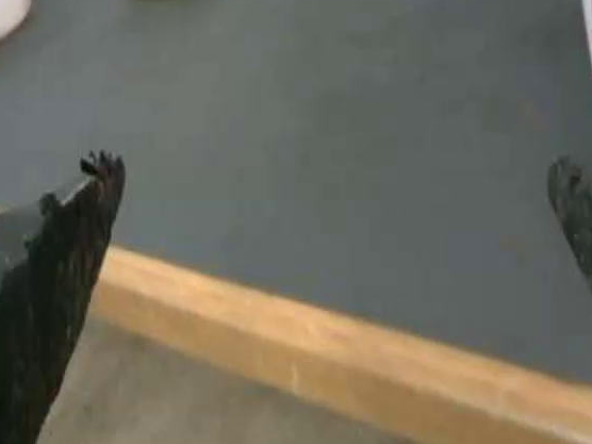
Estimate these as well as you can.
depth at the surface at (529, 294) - 20.3 cm.
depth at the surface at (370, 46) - 36.4 cm.
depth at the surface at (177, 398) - 116.0 cm.
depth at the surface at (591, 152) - 25.2 cm.
